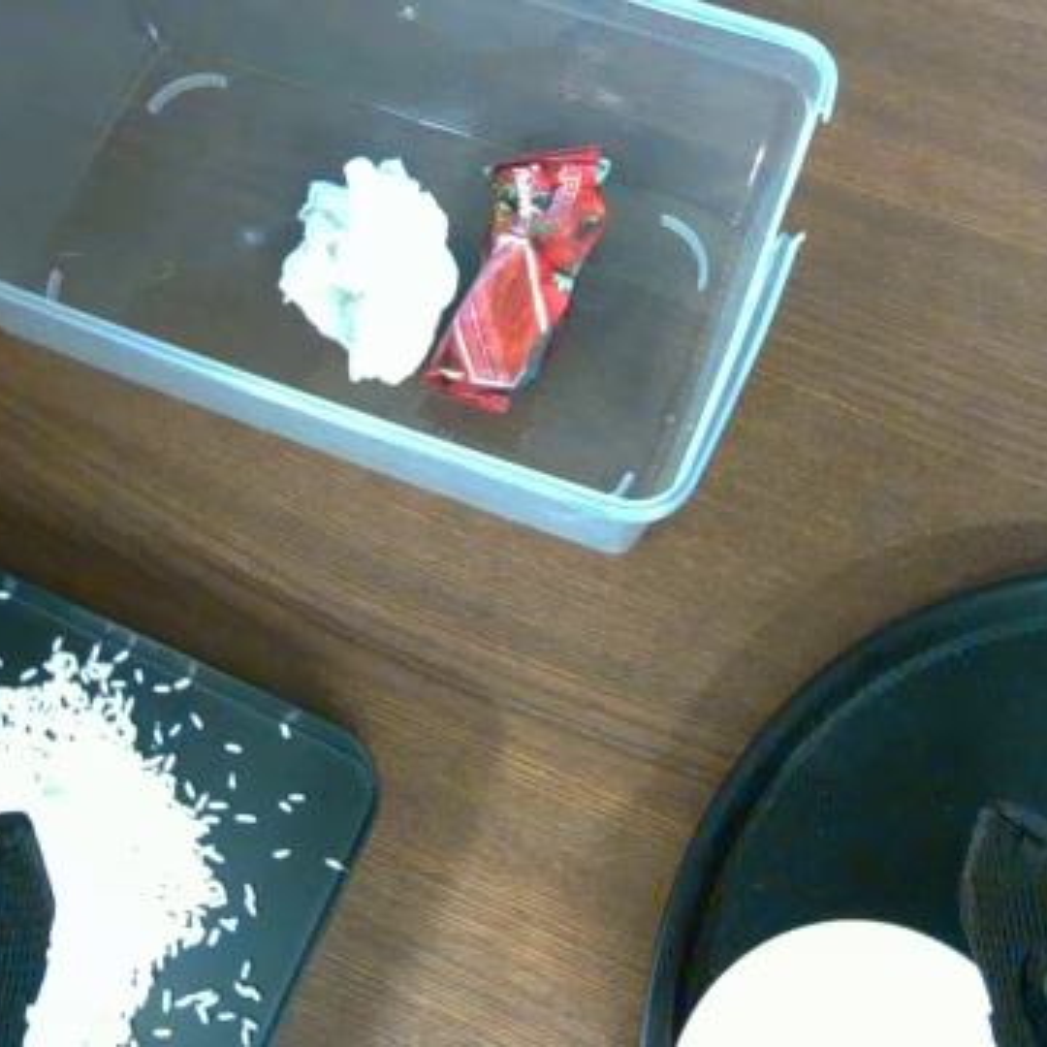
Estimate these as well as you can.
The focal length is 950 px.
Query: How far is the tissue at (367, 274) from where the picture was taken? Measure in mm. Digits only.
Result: 373
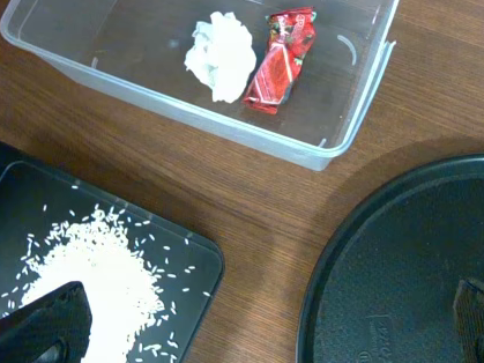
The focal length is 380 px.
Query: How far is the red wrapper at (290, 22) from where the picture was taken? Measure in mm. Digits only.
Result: 389
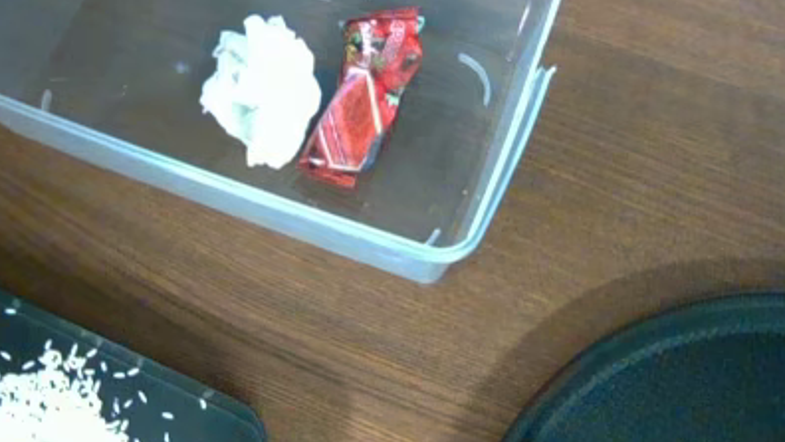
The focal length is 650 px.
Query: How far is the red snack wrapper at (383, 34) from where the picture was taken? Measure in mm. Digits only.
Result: 396
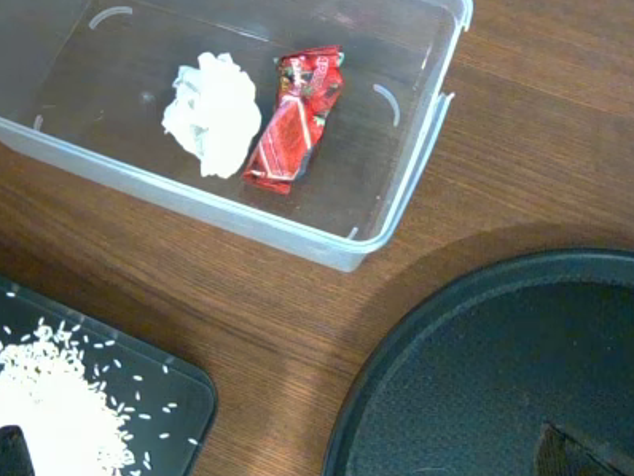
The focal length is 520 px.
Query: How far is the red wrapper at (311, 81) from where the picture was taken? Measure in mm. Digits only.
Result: 382
